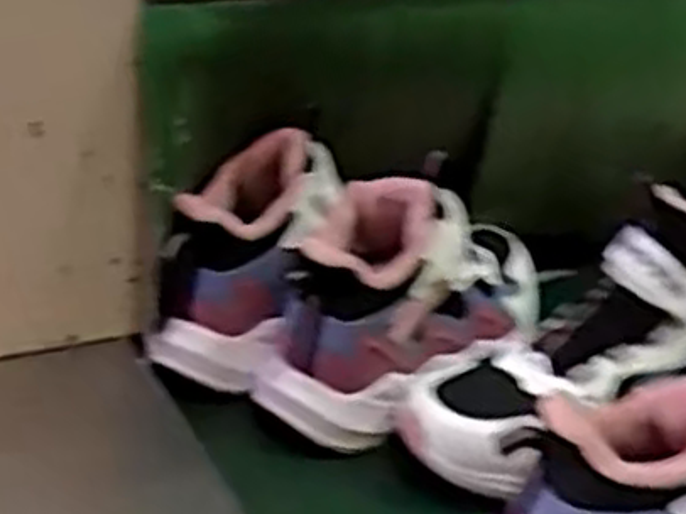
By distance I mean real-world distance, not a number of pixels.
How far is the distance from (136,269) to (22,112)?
0.13 metres

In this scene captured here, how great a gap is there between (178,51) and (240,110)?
6.5 cm

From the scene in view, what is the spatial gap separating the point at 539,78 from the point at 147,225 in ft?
0.91

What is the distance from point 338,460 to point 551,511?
0.17 m

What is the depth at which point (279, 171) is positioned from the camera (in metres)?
0.68

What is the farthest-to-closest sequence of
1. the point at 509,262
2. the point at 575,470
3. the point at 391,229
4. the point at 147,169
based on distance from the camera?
the point at 509,262 → the point at 391,229 → the point at 147,169 → the point at 575,470

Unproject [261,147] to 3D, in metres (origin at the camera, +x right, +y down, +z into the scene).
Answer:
(-0.050, -0.066, 0.692)

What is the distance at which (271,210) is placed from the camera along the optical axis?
680 mm

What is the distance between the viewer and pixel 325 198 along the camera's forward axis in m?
0.68

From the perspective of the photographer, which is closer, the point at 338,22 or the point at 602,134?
the point at 338,22

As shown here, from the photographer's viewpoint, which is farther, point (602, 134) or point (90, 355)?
point (602, 134)

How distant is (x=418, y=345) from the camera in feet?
2.23

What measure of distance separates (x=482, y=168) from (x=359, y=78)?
141 millimetres

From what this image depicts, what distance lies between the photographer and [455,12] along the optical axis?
701mm

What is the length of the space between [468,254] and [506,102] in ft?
0.40

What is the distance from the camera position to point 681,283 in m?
0.65

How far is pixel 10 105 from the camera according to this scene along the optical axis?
57.9cm

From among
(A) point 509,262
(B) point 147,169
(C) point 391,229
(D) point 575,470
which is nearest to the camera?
(D) point 575,470

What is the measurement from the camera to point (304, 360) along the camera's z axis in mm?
639

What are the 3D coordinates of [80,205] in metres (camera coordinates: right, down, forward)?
(-0.148, -0.029, 0.633)

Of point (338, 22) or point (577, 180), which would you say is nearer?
point (338, 22)

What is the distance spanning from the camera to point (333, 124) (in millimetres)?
713

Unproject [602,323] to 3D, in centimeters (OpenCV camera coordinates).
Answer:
(14.2, 3.6, 65.8)
